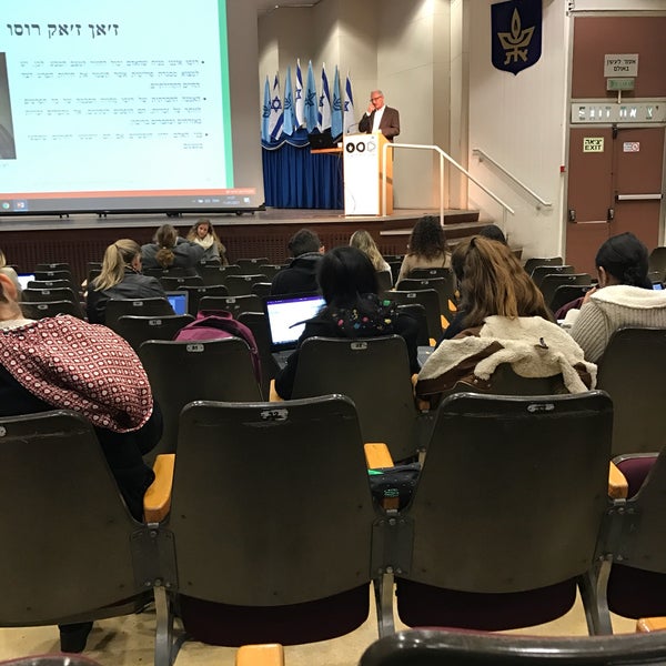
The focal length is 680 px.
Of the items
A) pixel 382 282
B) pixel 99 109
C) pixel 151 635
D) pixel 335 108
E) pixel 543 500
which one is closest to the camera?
pixel 543 500

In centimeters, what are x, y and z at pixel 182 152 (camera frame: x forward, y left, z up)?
(848, 188, 225)

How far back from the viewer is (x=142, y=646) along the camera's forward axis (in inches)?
80.0

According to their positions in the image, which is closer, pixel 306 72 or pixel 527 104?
pixel 527 104

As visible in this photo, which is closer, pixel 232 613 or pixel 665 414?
pixel 232 613

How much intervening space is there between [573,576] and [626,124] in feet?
28.2

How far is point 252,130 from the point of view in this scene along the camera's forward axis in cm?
892

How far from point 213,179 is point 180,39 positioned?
5.49ft

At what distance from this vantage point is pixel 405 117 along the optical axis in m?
11.4

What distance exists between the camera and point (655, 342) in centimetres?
231

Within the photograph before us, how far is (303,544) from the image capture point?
1459mm

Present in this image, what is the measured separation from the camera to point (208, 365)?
94.3 inches

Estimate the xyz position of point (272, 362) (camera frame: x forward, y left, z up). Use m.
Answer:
(3.56, 0.32, -0.15)

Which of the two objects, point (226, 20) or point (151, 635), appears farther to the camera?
point (226, 20)

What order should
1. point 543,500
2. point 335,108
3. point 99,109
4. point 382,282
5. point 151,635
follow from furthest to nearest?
1. point 335,108
2. point 99,109
3. point 382,282
4. point 151,635
5. point 543,500

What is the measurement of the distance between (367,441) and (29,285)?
12.6 feet

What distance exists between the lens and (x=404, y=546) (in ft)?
5.07

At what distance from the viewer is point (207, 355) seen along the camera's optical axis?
2.37 metres

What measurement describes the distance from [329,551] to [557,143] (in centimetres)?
859

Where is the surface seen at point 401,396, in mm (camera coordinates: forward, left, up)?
(2395, -240, -225)

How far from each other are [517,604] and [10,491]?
1.14 metres

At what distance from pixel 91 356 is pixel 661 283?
11.7 ft

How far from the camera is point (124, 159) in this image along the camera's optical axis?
845cm
